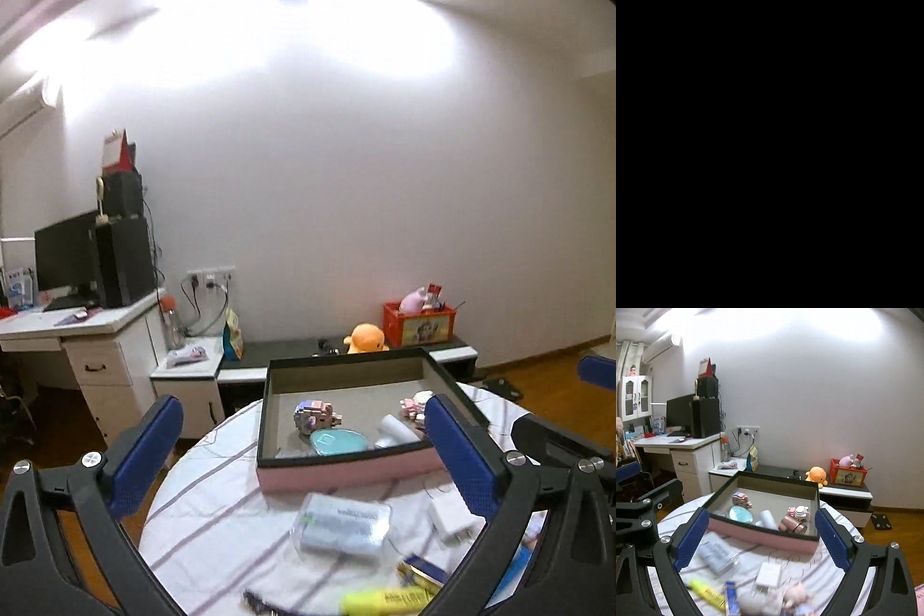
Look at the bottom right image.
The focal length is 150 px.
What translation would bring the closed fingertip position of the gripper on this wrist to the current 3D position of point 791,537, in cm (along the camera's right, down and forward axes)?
(5.1, 10.1, 12.9)

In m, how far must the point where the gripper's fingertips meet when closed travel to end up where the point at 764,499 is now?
0.332

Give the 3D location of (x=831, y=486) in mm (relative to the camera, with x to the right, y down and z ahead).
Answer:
(518, 196, 1144)

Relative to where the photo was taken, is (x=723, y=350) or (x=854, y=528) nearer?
(x=854, y=528)

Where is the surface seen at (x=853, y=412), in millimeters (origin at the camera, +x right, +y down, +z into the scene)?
(780, -463, 1142)

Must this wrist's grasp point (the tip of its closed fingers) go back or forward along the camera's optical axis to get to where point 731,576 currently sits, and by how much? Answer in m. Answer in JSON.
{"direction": "forward", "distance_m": 0.077}

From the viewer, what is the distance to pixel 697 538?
80 millimetres

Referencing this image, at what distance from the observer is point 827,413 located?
3.965ft

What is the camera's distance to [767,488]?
48.5cm

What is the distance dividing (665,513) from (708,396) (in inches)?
50.28

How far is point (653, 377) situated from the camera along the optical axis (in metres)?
1.472

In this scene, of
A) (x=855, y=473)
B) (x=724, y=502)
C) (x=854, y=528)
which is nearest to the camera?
(x=854, y=528)

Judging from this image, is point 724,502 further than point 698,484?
No

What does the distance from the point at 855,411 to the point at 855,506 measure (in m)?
0.840

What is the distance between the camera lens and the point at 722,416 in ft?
4.753

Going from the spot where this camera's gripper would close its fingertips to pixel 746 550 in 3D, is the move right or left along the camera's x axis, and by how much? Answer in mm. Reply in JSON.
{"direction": "left", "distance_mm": 41}

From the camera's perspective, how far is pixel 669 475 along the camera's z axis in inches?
77.54

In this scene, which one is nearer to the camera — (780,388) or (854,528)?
(854,528)

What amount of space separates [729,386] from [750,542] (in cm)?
145.3

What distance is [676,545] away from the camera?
2.29 inches

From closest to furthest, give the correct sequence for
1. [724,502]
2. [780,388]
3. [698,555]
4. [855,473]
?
1. [698,555]
2. [724,502]
3. [855,473]
4. [780,388]

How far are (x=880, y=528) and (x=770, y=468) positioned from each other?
1.351m

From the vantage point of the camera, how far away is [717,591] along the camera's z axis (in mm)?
168

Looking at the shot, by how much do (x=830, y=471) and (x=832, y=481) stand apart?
0.170m

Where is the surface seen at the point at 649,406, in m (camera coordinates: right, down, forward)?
(-1.879, -0.936, 1.599)

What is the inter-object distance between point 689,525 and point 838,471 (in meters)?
1.245

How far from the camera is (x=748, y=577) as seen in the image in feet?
0.675
